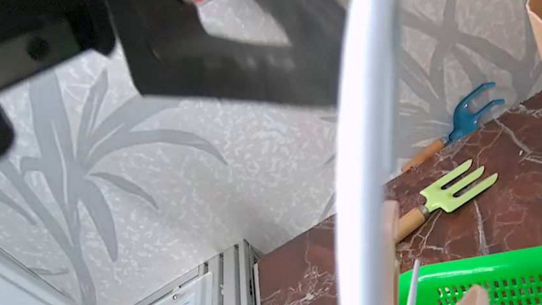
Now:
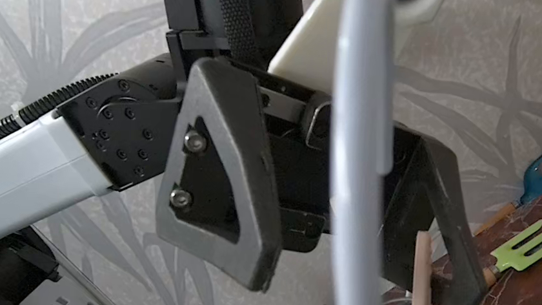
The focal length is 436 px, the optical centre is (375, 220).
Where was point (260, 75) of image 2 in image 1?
moved
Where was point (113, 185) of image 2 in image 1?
moved
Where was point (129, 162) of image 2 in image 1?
moved
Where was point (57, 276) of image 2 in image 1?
moved
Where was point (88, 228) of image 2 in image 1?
out of view
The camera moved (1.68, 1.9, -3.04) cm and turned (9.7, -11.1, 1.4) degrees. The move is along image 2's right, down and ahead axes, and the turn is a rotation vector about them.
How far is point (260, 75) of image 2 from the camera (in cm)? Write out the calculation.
In image 1: it moved, so can't triangulate
Depth ≈ 18.3 cm
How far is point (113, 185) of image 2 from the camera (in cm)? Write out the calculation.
In image 1: it moved, so can't triangulate
Depth ≈ 27.1 cm
